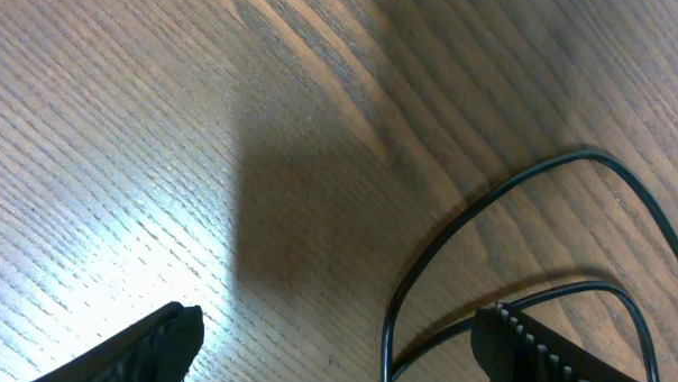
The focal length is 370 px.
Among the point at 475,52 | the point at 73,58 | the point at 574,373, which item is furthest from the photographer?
the point at 475,52

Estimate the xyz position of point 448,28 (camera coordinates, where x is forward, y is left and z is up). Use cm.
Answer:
(14.5, -4.4, 6.5)

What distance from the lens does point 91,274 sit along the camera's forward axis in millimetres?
131

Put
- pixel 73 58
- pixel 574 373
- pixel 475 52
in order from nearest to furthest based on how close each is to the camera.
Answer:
pixel 574 373, pixel 73 58, pixel 475 52

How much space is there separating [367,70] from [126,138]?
0.302 feet

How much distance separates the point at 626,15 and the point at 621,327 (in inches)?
5.55

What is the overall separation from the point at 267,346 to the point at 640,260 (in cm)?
17.3

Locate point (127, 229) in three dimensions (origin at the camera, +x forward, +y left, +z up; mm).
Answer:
(132, 77, -14)

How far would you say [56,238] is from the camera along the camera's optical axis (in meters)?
0.13

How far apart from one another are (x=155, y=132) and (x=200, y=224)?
3.7cm

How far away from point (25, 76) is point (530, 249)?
0.20 metres

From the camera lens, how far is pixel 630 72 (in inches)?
6.26

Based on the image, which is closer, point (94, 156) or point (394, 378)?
point (94, 156)

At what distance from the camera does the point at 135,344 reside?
0.07 meters

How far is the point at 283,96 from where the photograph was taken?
5.41 inches

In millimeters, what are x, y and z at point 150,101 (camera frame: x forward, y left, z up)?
(130, 67, 32)

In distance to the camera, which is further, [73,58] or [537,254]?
[537,254]

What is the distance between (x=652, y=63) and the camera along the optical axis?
16.0 cm

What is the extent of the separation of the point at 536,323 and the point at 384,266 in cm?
7.3

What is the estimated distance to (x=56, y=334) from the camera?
0.430ft

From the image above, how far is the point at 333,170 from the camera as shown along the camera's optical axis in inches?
5.60

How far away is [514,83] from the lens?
0.496 ft

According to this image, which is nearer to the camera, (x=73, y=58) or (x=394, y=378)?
(x=73, y=58)
